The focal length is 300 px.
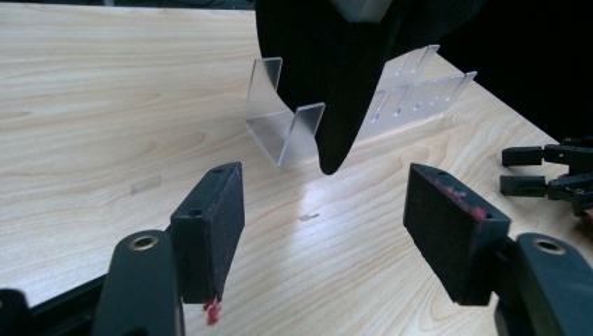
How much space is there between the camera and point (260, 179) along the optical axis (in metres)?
0.259

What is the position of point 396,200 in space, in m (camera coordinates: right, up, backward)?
(0.095, -0.031, -0.289)

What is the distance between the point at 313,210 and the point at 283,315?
0.287 feet

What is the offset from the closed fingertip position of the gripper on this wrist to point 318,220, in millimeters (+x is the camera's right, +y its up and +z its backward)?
(8, -35, -135)

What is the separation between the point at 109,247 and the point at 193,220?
0.516 ft

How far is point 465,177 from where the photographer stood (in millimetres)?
345

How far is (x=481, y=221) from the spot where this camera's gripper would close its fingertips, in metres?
0.056

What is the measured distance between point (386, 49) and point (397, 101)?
0.193 meters

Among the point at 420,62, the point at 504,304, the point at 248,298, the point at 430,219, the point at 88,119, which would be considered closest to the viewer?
the point at 504,304

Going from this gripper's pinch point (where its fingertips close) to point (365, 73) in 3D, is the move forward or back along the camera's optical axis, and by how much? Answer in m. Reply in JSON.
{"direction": "forward", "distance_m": 0.041}

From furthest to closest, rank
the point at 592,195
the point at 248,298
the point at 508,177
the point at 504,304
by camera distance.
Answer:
the point at 508,177 → the point at 592,195 → the point at 248,298 → the point at 504,304

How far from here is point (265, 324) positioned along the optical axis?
187 millimetres

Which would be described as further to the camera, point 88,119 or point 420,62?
point 420,62

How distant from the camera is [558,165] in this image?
421 millimetres

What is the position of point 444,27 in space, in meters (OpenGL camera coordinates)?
(0.063, 0.061, -0.129)

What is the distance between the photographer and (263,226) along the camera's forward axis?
231 mm

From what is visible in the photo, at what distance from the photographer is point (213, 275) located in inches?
2.90

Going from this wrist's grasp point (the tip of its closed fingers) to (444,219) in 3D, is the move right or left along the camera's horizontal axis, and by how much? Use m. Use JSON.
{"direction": "right", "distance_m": 0.030}

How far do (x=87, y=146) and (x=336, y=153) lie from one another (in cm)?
19.1

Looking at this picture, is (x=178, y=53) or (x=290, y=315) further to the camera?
(x=178, y=53)

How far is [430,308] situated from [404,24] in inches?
7.83

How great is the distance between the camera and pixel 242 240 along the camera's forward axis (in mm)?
219

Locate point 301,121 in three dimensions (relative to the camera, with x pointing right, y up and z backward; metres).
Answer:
(0.004, 0.037, -0.240)

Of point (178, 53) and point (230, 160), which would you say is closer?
point (230, 160)

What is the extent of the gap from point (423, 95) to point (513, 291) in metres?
0.316

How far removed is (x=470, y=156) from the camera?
1.239 feet

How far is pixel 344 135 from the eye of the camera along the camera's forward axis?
175mm
